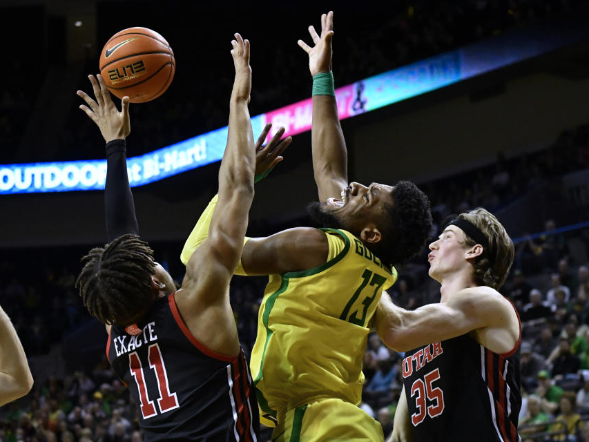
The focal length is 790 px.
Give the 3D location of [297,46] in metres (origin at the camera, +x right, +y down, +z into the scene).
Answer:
(0.10, -4.91, 22.17)

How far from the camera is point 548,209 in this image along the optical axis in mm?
14000

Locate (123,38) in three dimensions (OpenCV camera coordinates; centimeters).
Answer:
(-94, -101, 433)

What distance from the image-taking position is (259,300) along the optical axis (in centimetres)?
1591

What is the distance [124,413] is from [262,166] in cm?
1082

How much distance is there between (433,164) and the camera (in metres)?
19.1

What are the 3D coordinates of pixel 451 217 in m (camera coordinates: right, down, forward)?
(0.82, -0.02, 4.12)

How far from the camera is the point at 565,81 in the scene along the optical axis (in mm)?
16898

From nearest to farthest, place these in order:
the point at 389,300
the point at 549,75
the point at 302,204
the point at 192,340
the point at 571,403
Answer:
1. the point at 192,340
2. the point at 389,300
3. the point at 571,403
4. the point at 549,75
5. the point at 302,204

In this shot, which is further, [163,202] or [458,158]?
[163,202]

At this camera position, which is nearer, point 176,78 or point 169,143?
point 169,143

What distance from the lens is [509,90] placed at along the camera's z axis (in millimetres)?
17589

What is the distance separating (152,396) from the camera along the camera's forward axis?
9.72ft

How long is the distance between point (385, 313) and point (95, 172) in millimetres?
16586

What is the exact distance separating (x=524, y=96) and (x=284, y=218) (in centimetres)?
735

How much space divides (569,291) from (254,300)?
7.17 m

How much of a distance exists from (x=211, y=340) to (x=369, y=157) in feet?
57.8

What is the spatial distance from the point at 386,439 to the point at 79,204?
14.2 metres

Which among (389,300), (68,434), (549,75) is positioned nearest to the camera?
(389,300)

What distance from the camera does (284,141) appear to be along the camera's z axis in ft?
11.5

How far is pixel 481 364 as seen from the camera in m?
3.56

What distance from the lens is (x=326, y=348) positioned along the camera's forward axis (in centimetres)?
319

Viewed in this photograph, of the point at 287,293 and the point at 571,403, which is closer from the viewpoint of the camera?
the point at 287,293
